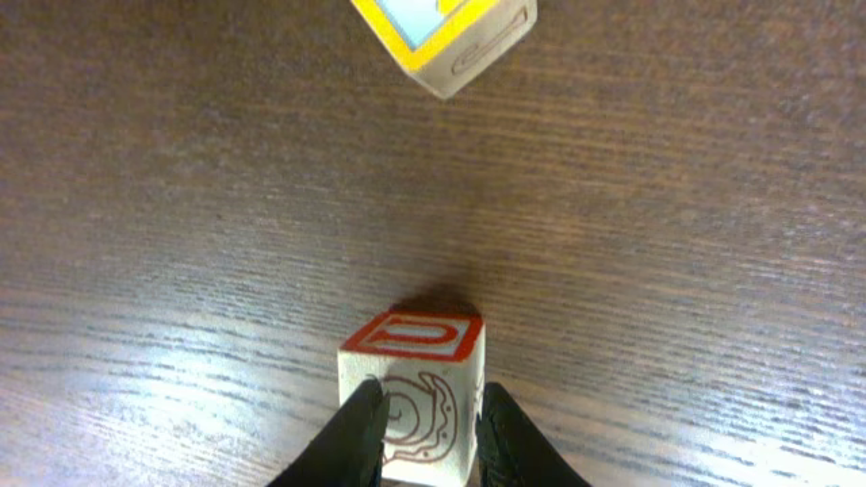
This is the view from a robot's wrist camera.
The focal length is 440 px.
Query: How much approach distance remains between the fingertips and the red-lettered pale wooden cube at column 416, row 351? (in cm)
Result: about 0.7 centimeters
